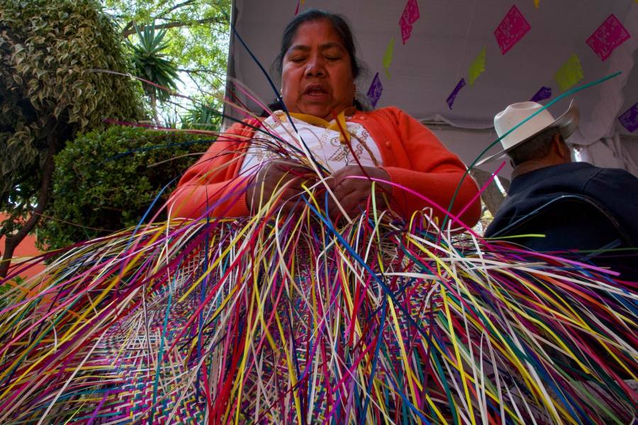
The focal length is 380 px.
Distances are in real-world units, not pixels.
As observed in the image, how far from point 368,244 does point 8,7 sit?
2648 millimetres

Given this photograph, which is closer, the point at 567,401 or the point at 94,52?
the point at 567,401

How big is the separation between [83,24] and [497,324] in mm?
2598

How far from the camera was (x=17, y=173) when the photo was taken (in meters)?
2.15

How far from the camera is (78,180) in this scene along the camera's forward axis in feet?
4.96

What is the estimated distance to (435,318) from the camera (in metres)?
0.47

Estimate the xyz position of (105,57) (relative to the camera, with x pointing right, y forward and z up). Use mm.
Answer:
(-1250, 2250, 910)

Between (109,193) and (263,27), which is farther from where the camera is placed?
(263,27)

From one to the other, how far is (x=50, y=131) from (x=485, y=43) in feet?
9.09

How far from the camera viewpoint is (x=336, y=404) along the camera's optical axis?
37 centimetres

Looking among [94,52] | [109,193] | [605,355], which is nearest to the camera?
[605,355]

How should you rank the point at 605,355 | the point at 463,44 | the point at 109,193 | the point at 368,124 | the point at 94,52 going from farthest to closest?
the point at 463,44 → the point at 94,52 → the point at 109,193 → the point at 368,124 → the point at 605,355

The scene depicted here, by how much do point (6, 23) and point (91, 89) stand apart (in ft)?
2.09

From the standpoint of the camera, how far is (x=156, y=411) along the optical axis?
42 centimetres

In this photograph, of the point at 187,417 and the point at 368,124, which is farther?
the point at 368,124

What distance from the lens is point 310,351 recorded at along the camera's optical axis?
0.46 meters

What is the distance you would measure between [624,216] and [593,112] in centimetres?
278

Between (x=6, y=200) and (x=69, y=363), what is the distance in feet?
7.92

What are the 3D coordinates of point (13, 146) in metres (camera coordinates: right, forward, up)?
(-1.61, 2.03, 0.35)

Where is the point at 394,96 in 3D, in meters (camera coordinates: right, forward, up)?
(0.56, 2.88, 0.87)

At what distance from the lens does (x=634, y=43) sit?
8.30 ft

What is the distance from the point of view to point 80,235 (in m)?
1.43

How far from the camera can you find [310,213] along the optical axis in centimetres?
63
